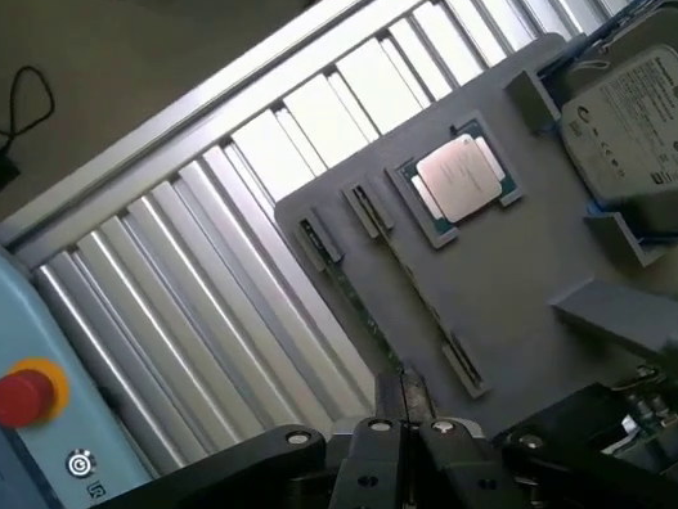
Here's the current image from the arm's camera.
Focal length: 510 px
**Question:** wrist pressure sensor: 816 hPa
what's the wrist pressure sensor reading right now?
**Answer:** The wrist pressure sensor reads 816 hPa.

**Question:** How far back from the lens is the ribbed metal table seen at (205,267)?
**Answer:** about 335 mm

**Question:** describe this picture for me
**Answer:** A robot gripper reaches over a gray fixture holding computer parts on a slatted metal table, with a light blue control panel off to the left.

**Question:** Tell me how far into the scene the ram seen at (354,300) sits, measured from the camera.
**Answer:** about 308 mm

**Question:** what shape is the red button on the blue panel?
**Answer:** It's round.

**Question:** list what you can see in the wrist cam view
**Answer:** A gray fixture plate with a processor, memory sticks and a hard drive, a ribbed metal table, a light blue panel with a red button, a black cable and the gripper.

